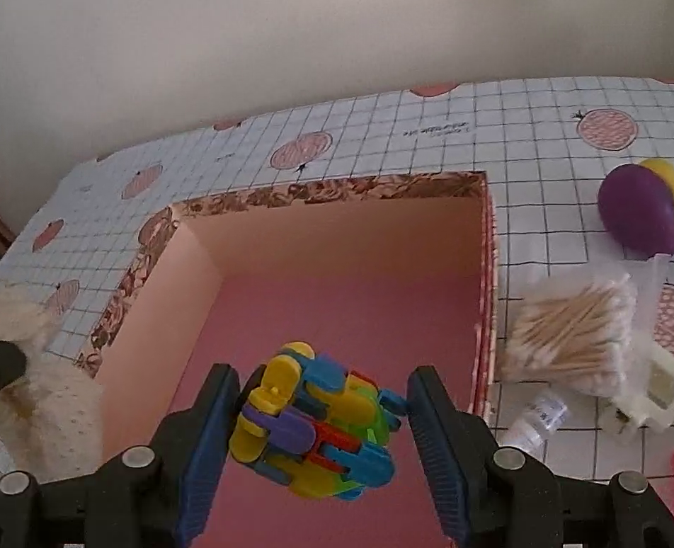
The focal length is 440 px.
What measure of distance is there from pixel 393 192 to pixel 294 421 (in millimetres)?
184

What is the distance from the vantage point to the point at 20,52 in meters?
0.594

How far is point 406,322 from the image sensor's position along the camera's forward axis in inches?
11.04

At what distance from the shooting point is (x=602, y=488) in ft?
0.231

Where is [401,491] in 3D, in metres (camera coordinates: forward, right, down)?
(0.214, 0.036, 0.117)

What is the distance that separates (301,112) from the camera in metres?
0.537

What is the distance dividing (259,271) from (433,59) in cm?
35.6

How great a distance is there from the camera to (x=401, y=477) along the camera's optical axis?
220 mm

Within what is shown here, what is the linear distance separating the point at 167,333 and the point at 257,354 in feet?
0.237

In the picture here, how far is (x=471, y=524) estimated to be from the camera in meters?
0.066

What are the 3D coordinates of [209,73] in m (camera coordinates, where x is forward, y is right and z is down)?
(0.580, -0.187, -0.296)

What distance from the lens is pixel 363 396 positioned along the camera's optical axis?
0.109m

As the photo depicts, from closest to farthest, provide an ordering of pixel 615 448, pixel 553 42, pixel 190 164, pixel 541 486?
pixel 541 486 → pixel 615 448 → pixel 553 42 → pixel 190 164

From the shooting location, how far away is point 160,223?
31.9 centimetres

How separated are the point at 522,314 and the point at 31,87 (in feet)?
3.035

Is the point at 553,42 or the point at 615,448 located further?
the point at 553,42

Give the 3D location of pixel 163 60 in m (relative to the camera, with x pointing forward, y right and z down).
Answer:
(0.573, -0.265, -0.327)

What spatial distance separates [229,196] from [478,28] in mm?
373

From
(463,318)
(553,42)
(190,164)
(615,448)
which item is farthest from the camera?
(190,164)

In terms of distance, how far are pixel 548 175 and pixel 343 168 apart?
0.200 m

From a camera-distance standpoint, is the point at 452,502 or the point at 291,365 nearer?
the point at 452,502

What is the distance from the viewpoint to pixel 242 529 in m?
0.219

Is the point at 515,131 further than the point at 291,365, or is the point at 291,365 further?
the point at 515,131
